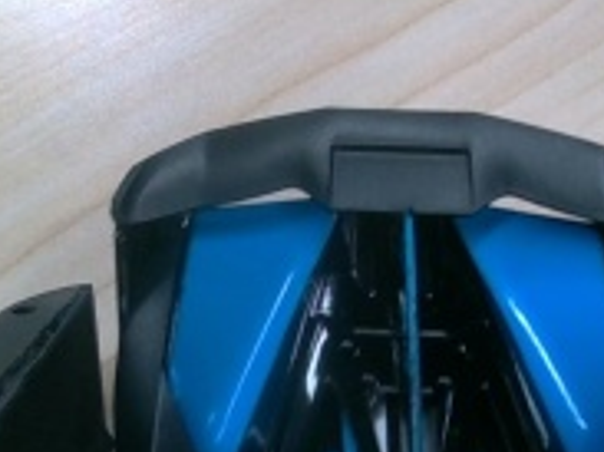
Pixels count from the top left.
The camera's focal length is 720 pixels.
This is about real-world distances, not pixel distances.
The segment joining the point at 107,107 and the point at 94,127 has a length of 0.2 inches.
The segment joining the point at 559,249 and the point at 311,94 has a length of 2.8 inches.
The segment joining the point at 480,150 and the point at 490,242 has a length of 0.4 inches.
